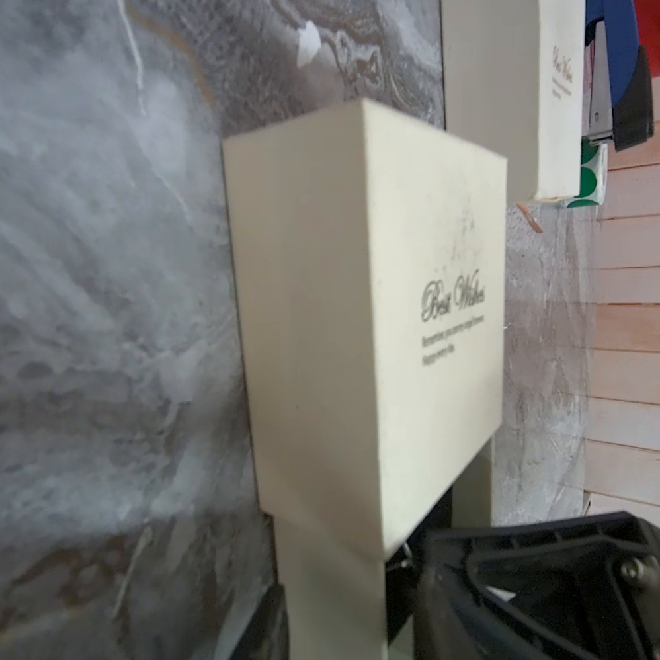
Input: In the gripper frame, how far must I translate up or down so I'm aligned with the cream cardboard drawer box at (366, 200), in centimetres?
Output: Up: 7.5 cm
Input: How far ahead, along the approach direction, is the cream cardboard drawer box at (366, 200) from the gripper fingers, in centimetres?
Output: Roughly 1.3 cm
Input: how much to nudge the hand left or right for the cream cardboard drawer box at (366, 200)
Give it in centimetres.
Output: Right: 0.2 cm
